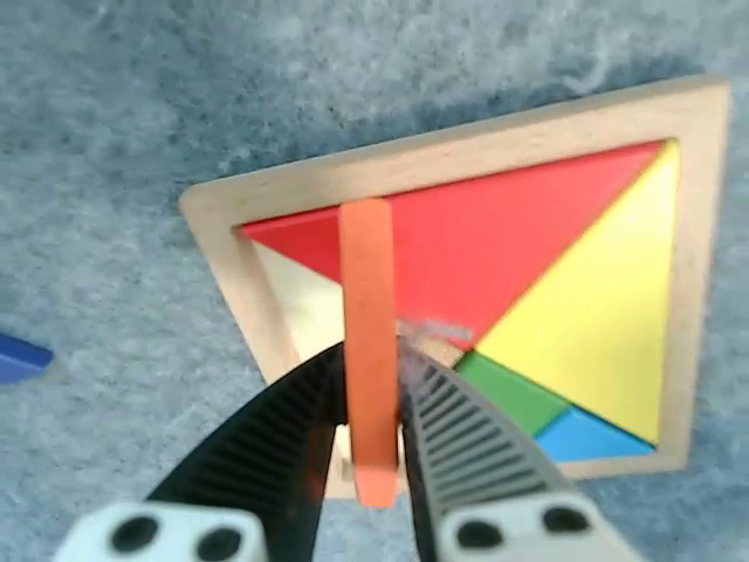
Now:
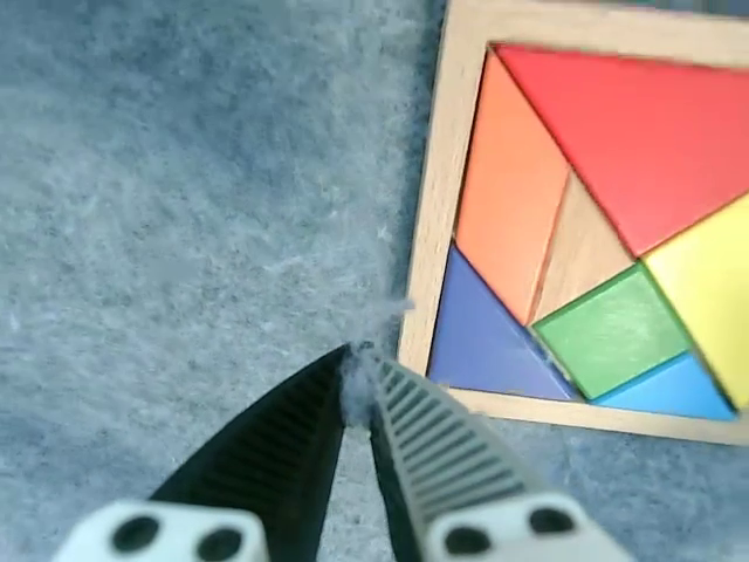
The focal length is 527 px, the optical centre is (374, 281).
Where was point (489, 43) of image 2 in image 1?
[234, 227]
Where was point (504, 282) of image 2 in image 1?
hidden
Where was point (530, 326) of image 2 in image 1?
hidden
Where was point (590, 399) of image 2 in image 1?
hidden
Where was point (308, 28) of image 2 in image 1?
[102, 248]
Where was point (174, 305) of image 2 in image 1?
[127, 460]
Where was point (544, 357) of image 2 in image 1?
hidden
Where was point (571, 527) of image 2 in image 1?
on the gripper
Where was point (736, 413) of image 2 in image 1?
[652, 447]
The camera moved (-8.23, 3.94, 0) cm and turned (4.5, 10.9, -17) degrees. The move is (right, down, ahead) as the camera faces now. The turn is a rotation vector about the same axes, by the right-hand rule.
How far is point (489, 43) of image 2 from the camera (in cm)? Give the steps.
Same point in image 1: (234, 227)
Lens distortion: small
Without the rotation = (234, 227) rotated by (-4.5, -10.9, 17) degrees = (140, 210)
Shift in x = 140 - 489 = -349 px
Pixels from centre = 140 - 374 = -234 px
Depth = (focal length · move right - pixels from centre · move ahead) / shift = (527 · (-8.23) - (-234) · 0) / (-349) = (-4337.21 - 0) / (-349) = -4337.21 / (-349) = 12.4 cm
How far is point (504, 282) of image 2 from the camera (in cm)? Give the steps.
Same point in image 1: hidden, so can't triangulate
Depth ≈ 15.3 cm
